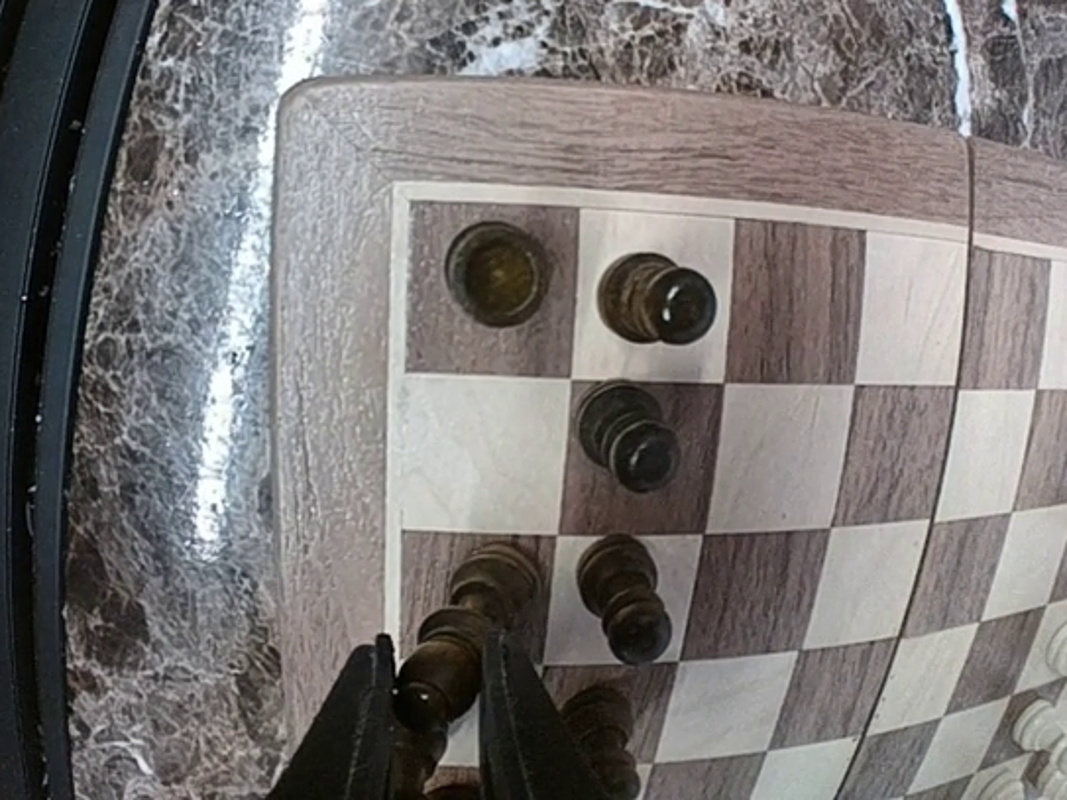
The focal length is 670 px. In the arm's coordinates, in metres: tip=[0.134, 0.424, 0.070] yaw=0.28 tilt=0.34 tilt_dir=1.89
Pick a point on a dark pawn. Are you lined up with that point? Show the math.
Dark pawn: at (617, 578)
Spot straight below the gripper: (440, 578)
Offset right in the picture ≈ 0.031 m
Offset up in the picture ≈ 0.004 m
Picture right, in the arm's axes = (cos(yaw), sin(yaw)) = (cos(0.28), sin(0.28)) = (0.961, 0.276)
Picture up, in the arm's axes = (-sin(yaw), cos(yaw)) = (-0.276, 0.961)
Move = offset right × picture right + offset up × picture up = 0.031 × (0.961, 0.276) + 0.004 × (-0.276, 0.961) = (0.029, 0.012) m
Goal = tip + move = (0.134, 0.424) + (0.029, 0.012) = (0.163, 0.436) m
Length of the move = √(0.029² + 0.012²) = 0.031 m
Lined up (within 0.02 m)? 0.031 ≥ 0.02, so no
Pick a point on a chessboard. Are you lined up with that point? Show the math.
Chessboard: at (861, 529)
Spot straight below the gripper: (440, 578)
Offset right in the picture ≈ 0.090 m
Offset up in the picture ≈ 0.005 m
Picture right, in the arm's axes = (cos(yaw), sin(yaw)) = (cos(0.28), sin(0.28)) = (0.961, 0.276)
Picture up, in the arm's axes = (-sin(yaw), cos(yaw)) = (-0.276, 0.961)
Move = offset right × picture right + offset up × picture up = 0.090 × (0.961, 0.276) + 0.005 × (-0.276, 0.961) = (0.085, 0.030) m
Goal = tip + move = (0.134, 0.424) + (0.085, 0.030) = (0.219, 0.454) m
Length of the move = √(0.085² + 0.030²) = 0.090 m
Lined up (within 0.02 m)? 0.090 ≥ 0.02, so no
